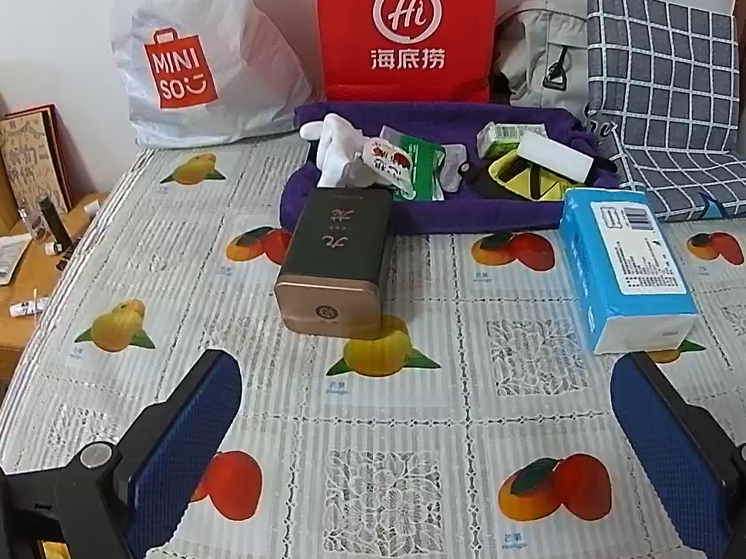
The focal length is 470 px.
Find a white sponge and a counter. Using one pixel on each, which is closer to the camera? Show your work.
White sponge: pixel (552, 158), depth ≈ 48.8 cm
Counter: pixel (403, 427), depth ≈ 32.3 cm
Compare the depths: 32.3 < 48.8
Answer: counter
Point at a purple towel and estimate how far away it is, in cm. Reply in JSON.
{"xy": [434, 207], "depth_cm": 45.9}
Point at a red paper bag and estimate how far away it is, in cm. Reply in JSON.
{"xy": [407, 4], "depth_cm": 54.5}
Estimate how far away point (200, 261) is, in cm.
43.5
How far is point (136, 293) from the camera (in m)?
0.40
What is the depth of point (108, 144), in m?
0.75
